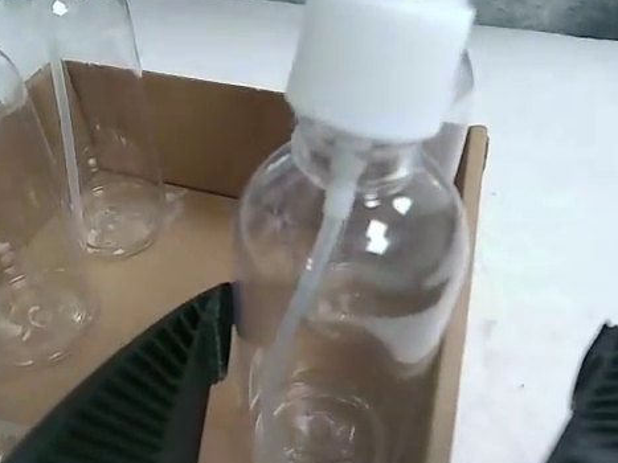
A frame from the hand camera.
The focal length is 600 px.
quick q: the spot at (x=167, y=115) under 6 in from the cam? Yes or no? no
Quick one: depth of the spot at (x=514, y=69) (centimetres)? 35.7 cm
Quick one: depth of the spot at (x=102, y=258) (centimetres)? 22.3 cm
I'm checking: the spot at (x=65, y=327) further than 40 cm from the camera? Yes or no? no
